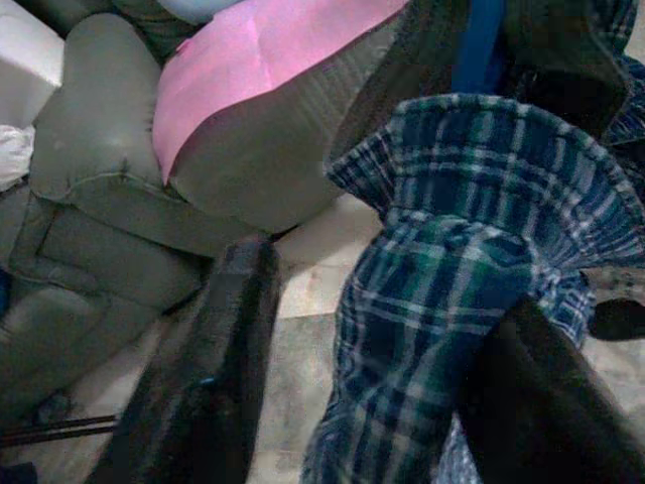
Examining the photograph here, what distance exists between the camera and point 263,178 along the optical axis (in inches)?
32.41

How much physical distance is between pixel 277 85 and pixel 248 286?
0.671 meters

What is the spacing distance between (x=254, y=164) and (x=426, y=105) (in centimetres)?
72.8

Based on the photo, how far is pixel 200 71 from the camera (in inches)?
31.92

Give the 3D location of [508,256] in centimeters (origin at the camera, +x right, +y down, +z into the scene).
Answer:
(3.4, 0.2, 7.5)

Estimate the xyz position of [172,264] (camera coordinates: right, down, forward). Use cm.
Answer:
(-37.9, 5.3, 101.2)

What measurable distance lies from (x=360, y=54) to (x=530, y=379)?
71.3cm

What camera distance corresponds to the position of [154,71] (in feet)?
3.152

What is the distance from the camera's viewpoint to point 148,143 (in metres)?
0.777

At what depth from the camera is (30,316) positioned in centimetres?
90.4

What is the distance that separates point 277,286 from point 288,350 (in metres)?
0.897

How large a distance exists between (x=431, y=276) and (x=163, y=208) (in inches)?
33.58

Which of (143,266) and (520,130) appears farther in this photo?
(143,266)

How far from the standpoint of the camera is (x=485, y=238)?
7.7 cm

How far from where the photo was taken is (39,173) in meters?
0.749

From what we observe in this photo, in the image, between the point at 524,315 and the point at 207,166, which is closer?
the point at 524,315

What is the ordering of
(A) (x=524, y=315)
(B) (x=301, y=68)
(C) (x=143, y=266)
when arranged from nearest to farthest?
(A) (x=524, y=315)
(B) (x=301, y=68)
(C) (x=143, y=266)

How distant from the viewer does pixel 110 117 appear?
778 millimetres

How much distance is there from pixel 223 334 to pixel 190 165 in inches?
29.41

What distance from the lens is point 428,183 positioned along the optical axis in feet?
0.296

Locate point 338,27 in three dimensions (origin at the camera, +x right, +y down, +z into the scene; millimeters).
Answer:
(22, -356, 667)

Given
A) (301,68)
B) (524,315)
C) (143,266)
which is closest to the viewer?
(524,315)
